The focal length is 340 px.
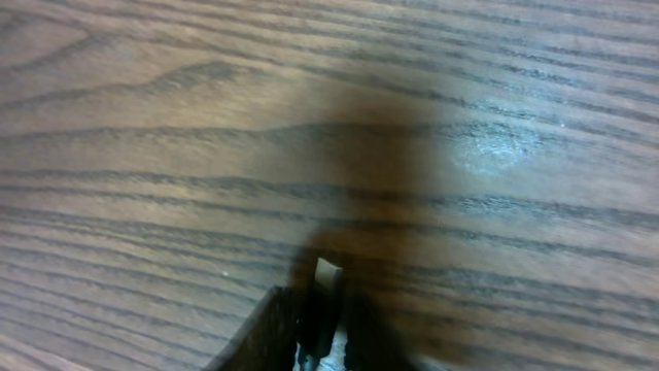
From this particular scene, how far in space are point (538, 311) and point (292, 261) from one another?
0.224 ft

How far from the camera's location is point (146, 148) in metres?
0.110

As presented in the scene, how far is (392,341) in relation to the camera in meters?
0.062

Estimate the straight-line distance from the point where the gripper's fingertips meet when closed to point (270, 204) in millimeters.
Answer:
34

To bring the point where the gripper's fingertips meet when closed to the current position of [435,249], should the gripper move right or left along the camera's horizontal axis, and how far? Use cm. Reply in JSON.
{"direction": "right", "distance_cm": 3.0}

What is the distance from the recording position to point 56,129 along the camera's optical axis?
0.386 feet

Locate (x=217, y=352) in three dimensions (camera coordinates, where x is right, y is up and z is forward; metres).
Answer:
(-0.036, -0.056, 0.109)

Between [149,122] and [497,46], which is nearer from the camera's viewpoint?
[497,46]

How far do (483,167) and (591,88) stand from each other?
0.031 meters

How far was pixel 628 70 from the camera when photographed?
3.14 inches

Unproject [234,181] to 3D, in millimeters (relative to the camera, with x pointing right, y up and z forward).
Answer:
(-29, 1, 104)

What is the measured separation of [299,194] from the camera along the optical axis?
0.326 ft

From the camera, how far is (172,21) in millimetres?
105

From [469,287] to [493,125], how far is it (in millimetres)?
44

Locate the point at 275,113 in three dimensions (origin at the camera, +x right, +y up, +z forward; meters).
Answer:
(-0.015, 0.021, 0.099)

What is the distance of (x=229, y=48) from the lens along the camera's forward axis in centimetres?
10.1

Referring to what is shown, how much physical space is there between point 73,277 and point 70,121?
0.056 m

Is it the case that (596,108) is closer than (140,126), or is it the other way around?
(596,108)

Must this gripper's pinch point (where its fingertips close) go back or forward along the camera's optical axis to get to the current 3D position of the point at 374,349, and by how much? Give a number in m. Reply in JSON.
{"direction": "back", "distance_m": 0.033}

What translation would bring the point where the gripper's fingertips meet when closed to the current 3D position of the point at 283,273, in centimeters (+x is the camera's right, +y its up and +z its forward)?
(-1.3, 0.7, 0.7)

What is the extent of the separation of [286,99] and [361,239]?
4.6 centimetres

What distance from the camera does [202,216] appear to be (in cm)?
10.7

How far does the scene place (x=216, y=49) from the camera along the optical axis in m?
0.102

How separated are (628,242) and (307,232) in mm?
83
